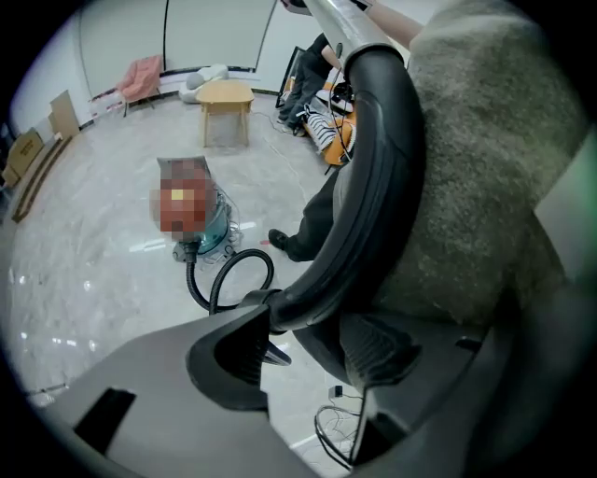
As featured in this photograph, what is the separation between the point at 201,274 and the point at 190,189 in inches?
19.05

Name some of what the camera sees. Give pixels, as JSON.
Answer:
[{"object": "black curved handle", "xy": [373, 177]}]

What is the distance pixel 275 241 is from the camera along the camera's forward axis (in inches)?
33.58

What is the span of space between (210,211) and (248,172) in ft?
2.406

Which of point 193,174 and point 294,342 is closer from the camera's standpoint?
point 193,174

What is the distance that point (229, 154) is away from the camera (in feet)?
3.597

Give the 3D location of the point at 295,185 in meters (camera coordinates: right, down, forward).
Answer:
(-0.051, -0.460, 1.175)

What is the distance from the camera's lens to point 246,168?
1.085 meters

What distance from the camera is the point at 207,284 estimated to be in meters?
0.675

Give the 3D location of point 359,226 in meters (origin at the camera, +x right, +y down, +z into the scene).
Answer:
(0.038, -0.008, 0.087)

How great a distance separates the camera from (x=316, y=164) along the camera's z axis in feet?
4.609

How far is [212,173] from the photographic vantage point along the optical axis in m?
0.960

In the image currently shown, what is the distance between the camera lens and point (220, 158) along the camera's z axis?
104.6 centimetres

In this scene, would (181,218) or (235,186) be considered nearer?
(181,218)

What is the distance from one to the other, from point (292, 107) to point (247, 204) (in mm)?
1382

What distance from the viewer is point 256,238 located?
87.9cm

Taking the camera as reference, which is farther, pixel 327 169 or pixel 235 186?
pixel 327 169

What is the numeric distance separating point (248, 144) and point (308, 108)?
0.740 meters
